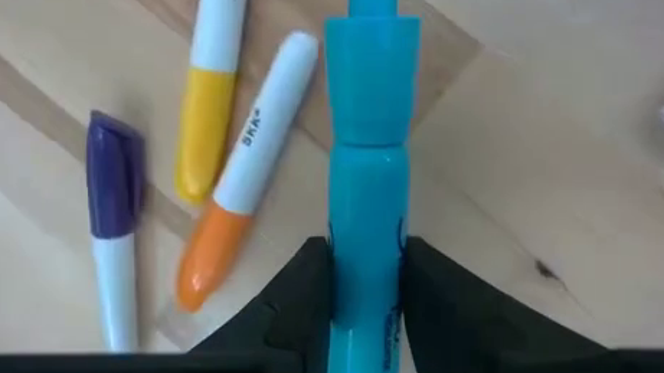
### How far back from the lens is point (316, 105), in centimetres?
12.5 cm

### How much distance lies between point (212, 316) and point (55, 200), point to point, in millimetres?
66 mm

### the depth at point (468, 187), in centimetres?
12.1 cm

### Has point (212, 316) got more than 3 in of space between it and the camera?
yes

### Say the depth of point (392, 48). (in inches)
3.3 in

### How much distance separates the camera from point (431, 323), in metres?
0.082 m

